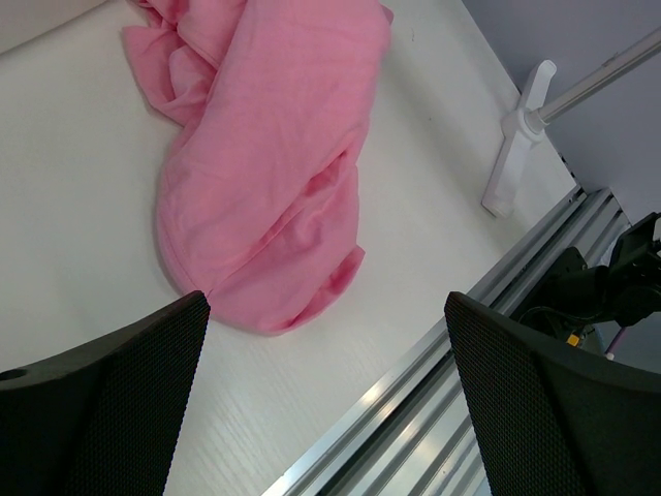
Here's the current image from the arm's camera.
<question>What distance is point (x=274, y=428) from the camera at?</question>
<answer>Depth: 28.3 centimetres.</answer>
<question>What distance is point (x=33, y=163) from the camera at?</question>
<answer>Depth: 25.9 centimetres.</answer>
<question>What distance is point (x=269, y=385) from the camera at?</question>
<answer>Depth: 29.1 centimetres.</answer>
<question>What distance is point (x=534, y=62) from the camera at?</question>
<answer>Depth: 66.6 centimetres.</answer>
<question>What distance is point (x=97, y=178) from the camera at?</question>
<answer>Depth: 27.6 centimetres.</answer>
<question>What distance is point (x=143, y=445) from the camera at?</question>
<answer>Depth: 10.0 centimetres.</answer>
